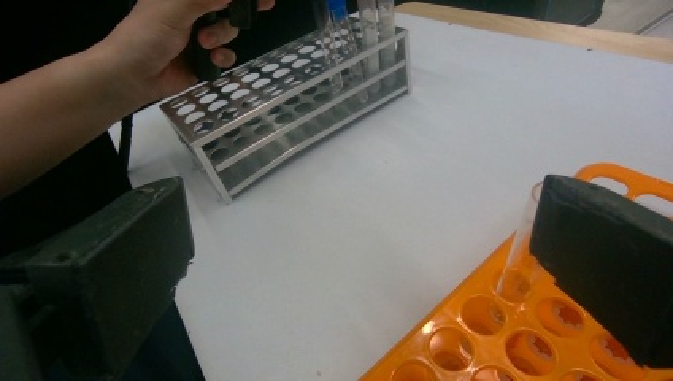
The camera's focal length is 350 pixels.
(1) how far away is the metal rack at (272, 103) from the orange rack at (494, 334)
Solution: Estimated: 24.1cm.
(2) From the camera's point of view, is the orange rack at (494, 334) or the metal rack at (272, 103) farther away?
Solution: The metal rack is further.
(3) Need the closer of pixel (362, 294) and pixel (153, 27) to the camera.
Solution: That would be pixel (362, 294).
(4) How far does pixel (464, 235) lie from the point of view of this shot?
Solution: 24.8cm or so.
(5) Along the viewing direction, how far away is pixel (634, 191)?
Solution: 18.9cm or so.
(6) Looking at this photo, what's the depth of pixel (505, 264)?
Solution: It's 17.1cm away.
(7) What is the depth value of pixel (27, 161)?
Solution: It's roughly 30.0cm from the lens.
